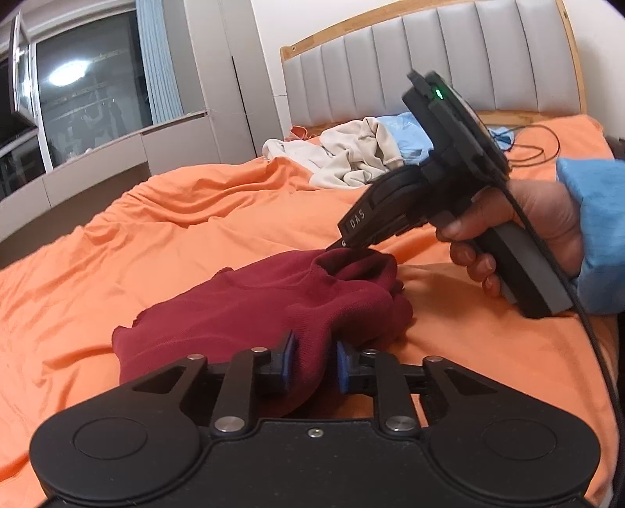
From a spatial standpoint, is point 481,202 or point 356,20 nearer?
point 481,202

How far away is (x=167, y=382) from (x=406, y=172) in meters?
0.172

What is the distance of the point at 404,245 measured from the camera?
0.333 metres

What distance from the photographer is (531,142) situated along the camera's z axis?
57.6 cm

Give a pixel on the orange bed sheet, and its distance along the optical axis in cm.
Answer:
[156,242], 63.9 cm

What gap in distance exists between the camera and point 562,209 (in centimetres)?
13.6

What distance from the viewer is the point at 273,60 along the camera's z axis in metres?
1.684

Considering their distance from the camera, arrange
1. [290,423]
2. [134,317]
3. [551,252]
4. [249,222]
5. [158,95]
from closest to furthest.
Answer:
[290,423] < [551,252] < [134,317] < [249,222] < [158,95]

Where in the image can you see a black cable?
(558,144)

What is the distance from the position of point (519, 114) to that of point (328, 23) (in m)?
1.194

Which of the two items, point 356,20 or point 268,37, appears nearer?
point 356,20

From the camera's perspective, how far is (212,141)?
1691mm

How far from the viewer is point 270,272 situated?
0.298 meters

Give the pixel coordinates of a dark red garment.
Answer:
(273,308)

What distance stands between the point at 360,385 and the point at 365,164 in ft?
2.293

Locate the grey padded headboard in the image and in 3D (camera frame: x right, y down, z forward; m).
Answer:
[429,58], at (0.415, -0.773, 0.808)

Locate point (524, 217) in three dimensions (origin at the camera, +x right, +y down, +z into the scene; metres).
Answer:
(0.129, -0.033, 0.147)

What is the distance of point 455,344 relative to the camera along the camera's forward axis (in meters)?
0.177

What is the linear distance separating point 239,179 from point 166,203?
9.07 inches

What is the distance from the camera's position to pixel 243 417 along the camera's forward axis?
0.063 m

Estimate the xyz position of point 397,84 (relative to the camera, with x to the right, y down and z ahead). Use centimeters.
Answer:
(31.9, -73.5, 96.1)
